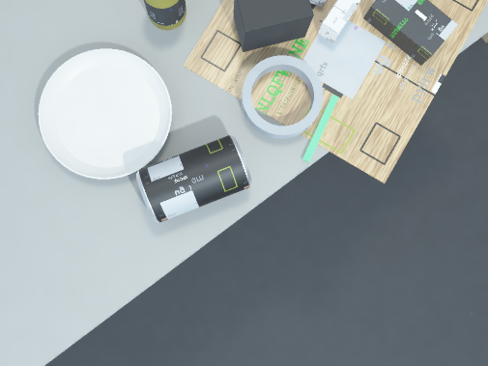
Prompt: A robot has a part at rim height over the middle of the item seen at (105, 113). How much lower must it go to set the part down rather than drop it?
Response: 14 millimetres

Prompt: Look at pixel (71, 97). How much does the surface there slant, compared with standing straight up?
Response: 90 deg

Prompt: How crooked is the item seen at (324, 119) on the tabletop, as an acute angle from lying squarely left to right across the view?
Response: 65 deg

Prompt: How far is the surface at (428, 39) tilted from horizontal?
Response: 0 deg

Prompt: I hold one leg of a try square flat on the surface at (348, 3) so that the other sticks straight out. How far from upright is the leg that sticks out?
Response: 0 deg

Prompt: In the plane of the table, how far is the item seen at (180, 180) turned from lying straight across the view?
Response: 22 deg

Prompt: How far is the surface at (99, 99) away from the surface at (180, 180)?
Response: 161 millimetres

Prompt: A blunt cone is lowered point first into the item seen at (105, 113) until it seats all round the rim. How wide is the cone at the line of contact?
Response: 156 millimetres

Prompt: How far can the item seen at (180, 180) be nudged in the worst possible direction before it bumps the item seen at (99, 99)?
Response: 6 millimetres

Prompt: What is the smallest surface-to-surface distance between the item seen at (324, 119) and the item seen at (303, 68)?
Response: 6 millimetres

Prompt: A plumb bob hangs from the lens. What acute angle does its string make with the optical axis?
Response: 6 deg

